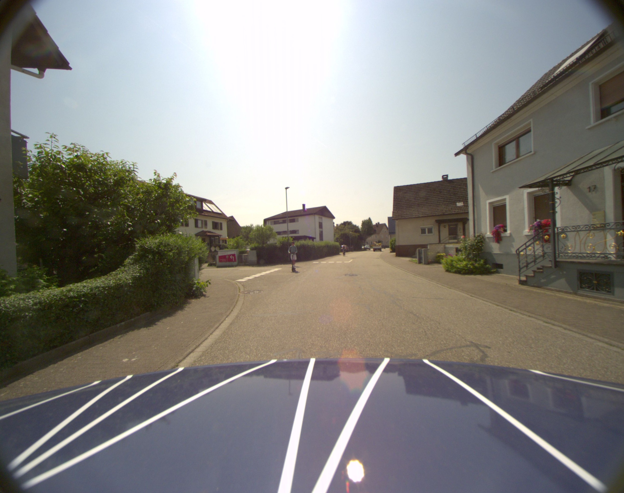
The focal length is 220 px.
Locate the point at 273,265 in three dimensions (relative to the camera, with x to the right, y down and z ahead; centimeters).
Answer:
(-375, 155, 2079)

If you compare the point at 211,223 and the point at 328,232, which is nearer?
the point at 211,223

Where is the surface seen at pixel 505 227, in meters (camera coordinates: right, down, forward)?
(7.92, -0.87, 9.05)

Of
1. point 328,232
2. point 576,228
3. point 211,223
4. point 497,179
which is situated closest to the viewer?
point 576,228

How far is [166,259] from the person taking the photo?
5264 millimetres

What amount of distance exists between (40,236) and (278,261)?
16.8m

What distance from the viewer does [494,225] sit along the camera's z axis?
31.5 feet

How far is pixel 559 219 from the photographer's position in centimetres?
676

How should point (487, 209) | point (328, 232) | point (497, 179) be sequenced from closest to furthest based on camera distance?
point (497, 179), point (487, 209), point (328, 232)

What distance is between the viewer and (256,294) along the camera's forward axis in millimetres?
8037

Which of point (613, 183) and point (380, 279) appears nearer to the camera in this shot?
point (613, 183)

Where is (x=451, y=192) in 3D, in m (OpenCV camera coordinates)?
(15.94, -6.45, 25.28)

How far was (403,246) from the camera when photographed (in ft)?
84.6

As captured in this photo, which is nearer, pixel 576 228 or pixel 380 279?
pixel 576 228

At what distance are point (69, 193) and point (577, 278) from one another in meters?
14.0

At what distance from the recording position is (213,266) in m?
22.7

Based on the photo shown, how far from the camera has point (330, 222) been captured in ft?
190

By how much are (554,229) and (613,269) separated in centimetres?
139

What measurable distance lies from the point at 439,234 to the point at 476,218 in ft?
49.4

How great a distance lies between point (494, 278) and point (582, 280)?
11.4ft

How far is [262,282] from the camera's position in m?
10.8

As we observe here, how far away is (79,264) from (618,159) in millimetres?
14714

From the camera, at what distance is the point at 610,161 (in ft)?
15.6
